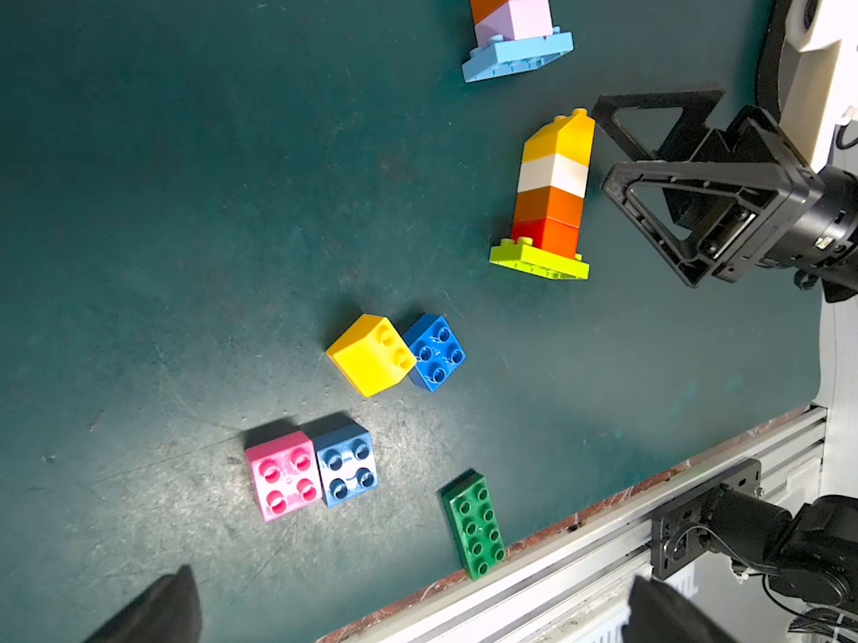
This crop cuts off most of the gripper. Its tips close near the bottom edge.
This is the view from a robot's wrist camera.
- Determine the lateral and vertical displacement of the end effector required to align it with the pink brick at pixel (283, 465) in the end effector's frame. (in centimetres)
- 6.6 centimetres to the left, 6.3 centimetres down
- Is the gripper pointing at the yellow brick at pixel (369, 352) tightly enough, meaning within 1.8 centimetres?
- no
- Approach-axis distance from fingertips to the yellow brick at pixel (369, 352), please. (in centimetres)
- 14.9 centimetres
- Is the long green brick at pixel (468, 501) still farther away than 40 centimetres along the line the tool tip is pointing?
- no
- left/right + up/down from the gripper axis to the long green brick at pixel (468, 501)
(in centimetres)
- 3.7 centimetres to the right, 13.3 centimetres down
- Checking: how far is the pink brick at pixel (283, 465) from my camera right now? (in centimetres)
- 22.9 centimetres
